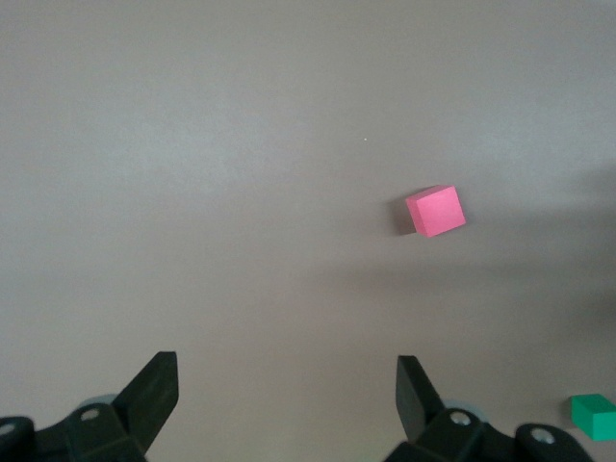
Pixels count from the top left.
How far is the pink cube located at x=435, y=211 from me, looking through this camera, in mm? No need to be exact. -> 545 millimetres
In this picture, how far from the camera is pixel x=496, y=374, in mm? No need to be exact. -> 646 millimetres
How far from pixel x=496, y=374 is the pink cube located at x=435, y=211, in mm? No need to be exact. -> 328 millimetres
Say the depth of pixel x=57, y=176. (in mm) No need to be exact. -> 598 millimetres
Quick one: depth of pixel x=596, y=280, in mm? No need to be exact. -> 622 millimetres
